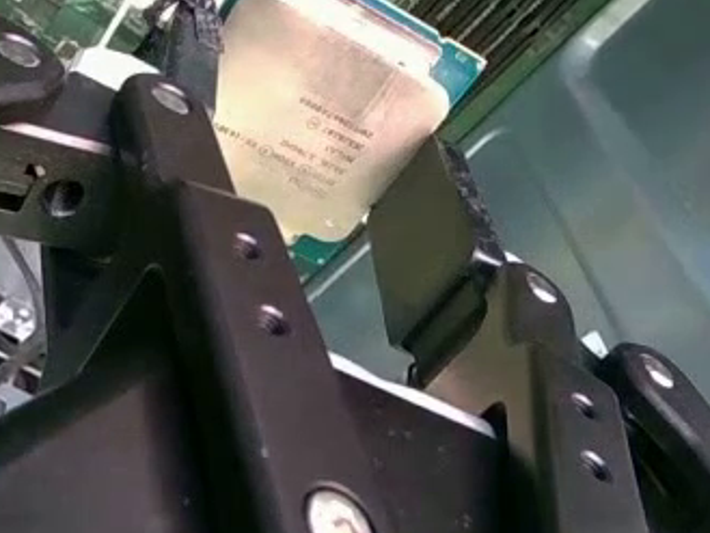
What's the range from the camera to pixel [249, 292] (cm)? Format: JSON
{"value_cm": 8.4}
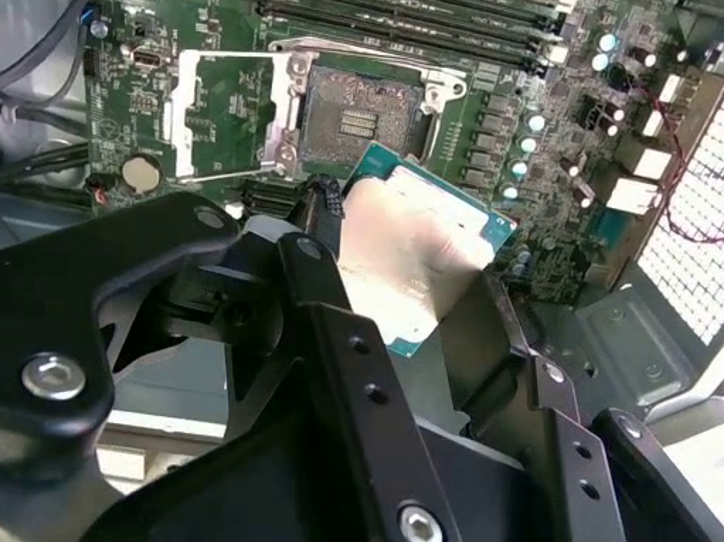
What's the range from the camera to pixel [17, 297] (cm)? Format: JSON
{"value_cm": 7.1}
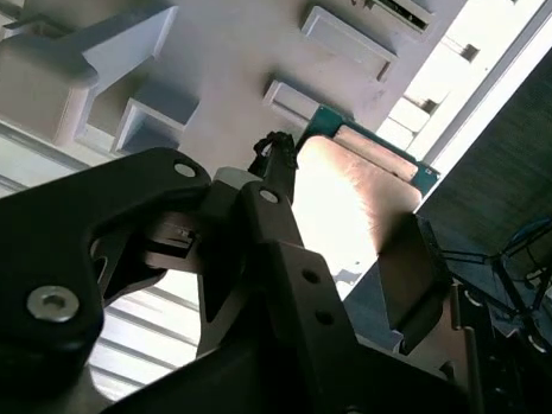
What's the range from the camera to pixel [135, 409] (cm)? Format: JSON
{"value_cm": 6.2}
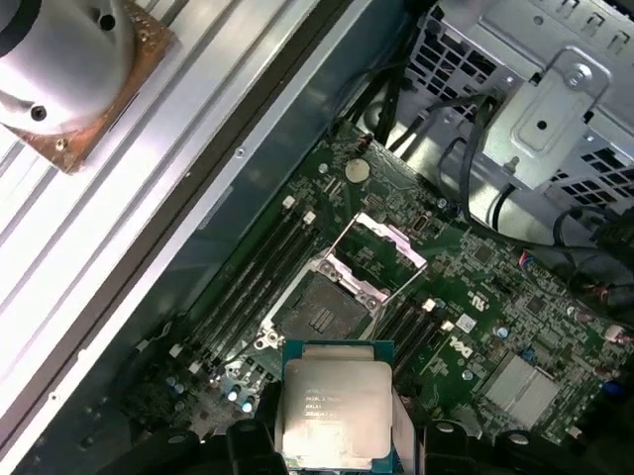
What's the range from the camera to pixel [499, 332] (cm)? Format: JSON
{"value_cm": 31.0}
